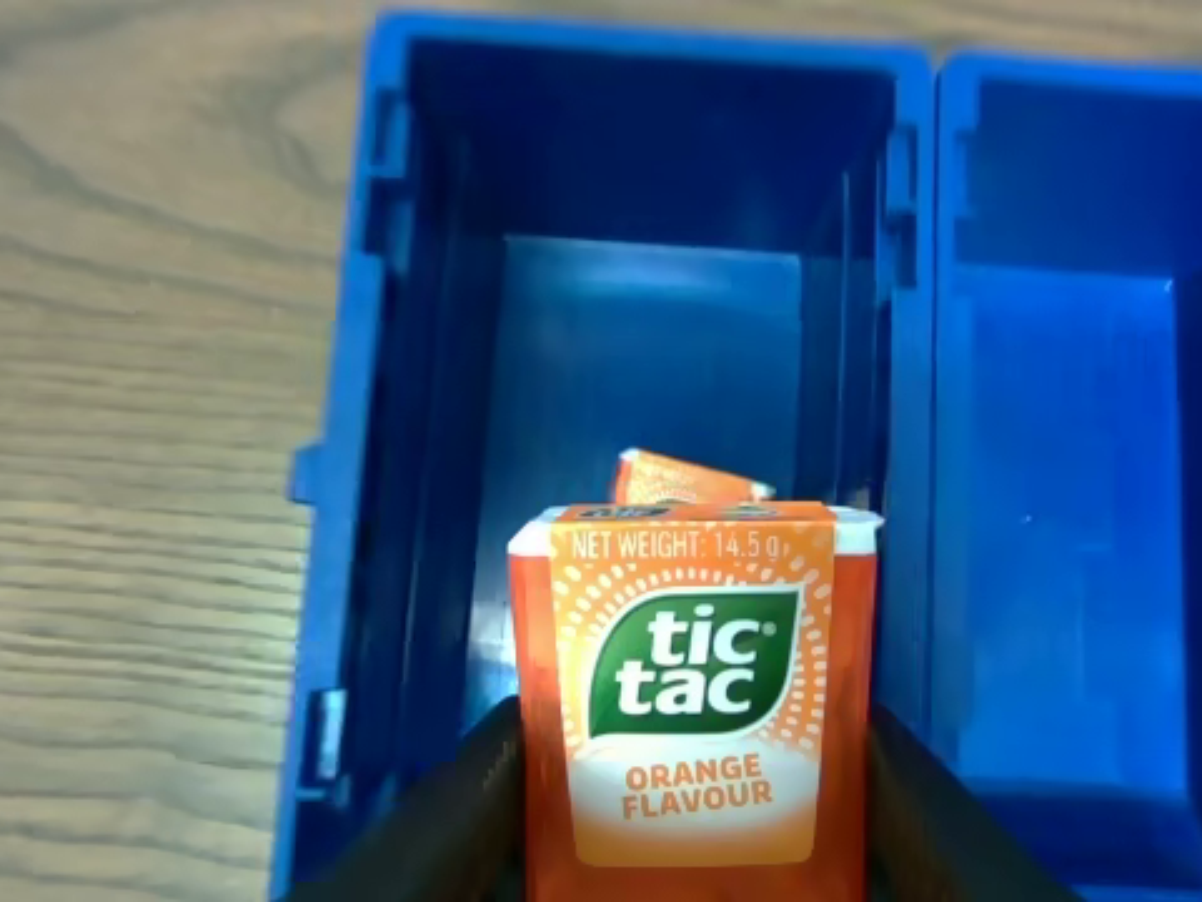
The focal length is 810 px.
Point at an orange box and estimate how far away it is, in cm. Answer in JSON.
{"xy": [692, 605], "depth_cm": 7.7}
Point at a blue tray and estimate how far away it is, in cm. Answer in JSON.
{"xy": [1055, 304], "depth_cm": 21.7}
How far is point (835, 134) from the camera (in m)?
0.160
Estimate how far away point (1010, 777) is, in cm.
20.0
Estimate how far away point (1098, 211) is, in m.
0.184
